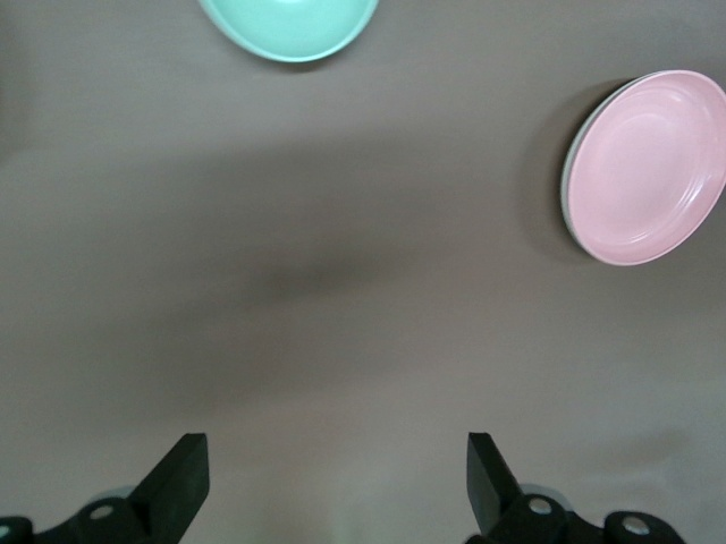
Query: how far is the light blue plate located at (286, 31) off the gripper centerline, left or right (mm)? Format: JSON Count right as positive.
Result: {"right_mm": -55}
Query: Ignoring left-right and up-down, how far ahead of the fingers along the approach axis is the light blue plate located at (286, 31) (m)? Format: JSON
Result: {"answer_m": 0.214}
